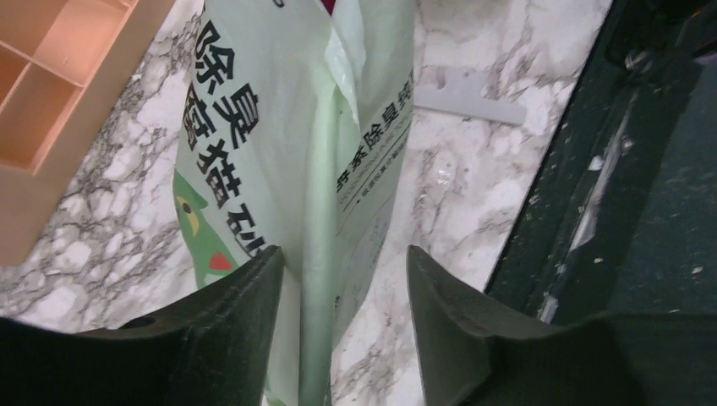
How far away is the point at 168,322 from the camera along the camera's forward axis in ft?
0.241

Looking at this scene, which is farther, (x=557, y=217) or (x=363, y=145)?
(x=557, y=217)

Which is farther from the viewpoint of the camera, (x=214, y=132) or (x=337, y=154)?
(x=214, y=132)

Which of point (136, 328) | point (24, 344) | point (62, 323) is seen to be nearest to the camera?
point (24, 344)

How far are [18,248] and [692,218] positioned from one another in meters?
0.674

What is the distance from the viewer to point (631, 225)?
0.398 meters

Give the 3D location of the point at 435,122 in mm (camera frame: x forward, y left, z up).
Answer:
(381, -76, 89)

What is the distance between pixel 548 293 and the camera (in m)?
0.381

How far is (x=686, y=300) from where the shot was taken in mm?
401

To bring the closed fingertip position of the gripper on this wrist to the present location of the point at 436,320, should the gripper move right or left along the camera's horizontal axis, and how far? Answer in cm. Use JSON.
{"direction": "right", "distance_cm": 2.7}

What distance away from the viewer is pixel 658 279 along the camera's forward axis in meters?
0.398

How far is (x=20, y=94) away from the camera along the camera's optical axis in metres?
0.279

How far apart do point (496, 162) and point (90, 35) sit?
0.402 m

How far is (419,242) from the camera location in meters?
0.369

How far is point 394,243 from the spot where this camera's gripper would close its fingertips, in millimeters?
220

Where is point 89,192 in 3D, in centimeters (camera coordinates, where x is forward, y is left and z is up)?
(33.2, 25.0, 1.4)

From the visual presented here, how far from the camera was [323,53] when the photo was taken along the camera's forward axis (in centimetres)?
11.9

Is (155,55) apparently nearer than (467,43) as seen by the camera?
Yes

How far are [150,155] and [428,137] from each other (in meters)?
0.271

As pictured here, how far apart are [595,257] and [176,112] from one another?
45.4cm

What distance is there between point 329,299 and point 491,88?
35.1 centimetres

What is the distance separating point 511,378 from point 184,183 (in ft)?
0.575

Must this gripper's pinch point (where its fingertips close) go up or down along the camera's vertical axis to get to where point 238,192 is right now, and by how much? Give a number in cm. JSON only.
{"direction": "up", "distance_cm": 2.5}

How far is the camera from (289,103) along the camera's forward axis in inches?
5.13

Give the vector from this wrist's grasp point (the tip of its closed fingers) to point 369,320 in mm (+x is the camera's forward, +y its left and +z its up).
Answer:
(206, -14, -91)

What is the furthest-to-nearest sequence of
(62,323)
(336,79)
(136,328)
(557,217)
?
(557,217) → (62,323) → (336,79) → (136,328)

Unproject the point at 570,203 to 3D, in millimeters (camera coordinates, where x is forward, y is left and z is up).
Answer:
(394, -226, 4)
